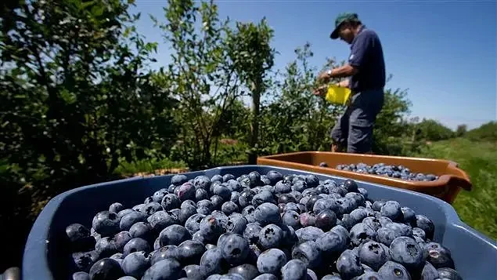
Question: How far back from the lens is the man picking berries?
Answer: about 3.43 m

